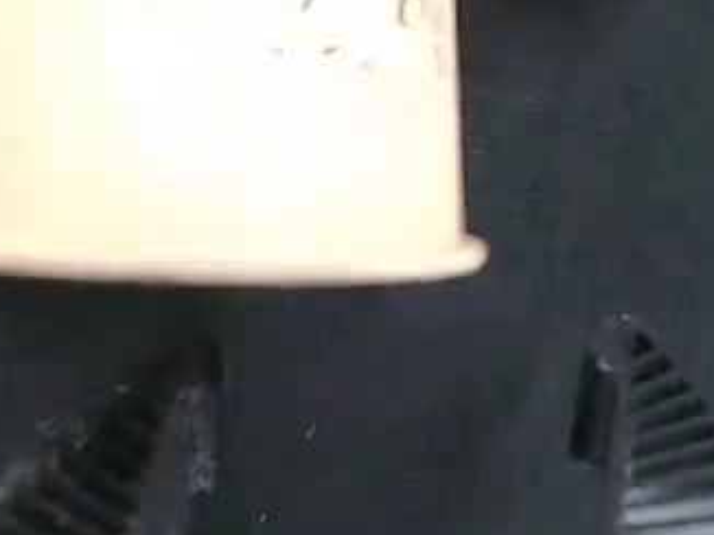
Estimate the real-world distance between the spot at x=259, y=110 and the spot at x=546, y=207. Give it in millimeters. roughly 125 mm
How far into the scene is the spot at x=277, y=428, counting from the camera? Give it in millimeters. roughly 183 mm
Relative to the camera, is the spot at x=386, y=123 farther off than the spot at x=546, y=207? no
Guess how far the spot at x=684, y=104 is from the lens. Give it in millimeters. roughly 220 mm
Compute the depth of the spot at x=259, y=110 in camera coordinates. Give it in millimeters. roughly 89 mm
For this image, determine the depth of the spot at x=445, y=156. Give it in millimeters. roughly 108 mm
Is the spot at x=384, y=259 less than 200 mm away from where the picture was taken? yes
